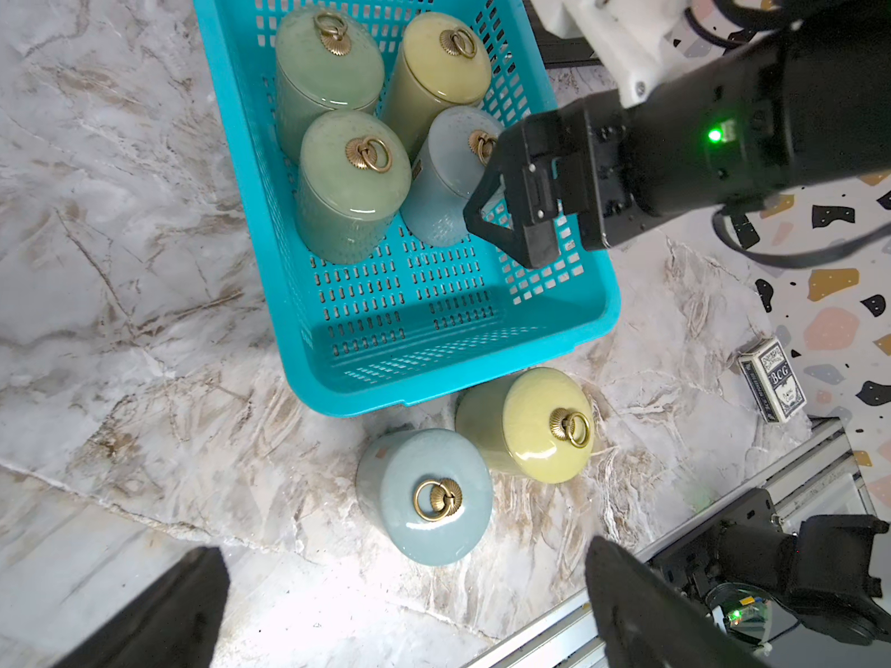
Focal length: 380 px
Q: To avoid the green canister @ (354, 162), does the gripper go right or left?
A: right
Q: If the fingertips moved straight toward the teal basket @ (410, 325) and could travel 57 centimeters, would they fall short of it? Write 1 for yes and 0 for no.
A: 0
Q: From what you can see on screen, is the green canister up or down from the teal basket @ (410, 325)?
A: up
